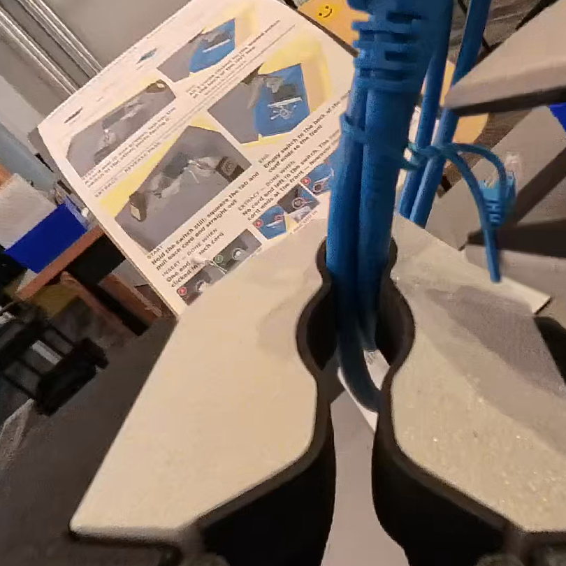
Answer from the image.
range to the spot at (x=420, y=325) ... 0.090 metres.
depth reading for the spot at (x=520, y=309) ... 0.091 metres.
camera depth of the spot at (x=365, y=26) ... 0.085 metres.
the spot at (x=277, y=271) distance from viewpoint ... 0.106 metres.
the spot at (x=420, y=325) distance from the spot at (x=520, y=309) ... 0.018 metres.
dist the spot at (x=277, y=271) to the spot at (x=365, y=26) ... 0.045 metres.
